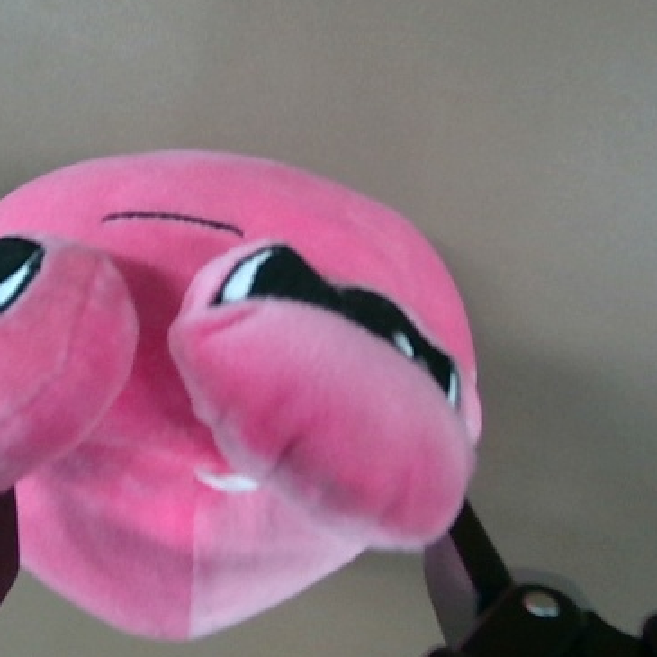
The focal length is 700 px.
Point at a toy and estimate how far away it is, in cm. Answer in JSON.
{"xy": [207, 353], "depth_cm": 10.3}
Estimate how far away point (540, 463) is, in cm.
29.4
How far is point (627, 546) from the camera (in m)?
0.296
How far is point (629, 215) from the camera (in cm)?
28.0
